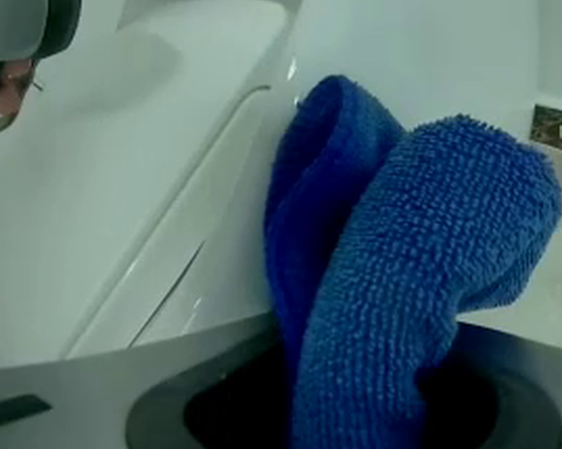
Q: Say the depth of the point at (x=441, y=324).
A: 62 mm.
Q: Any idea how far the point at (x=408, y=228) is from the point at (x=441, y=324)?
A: 22 mm.
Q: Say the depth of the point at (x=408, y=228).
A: 66 mm.
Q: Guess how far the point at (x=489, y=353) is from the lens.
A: 64 mm.
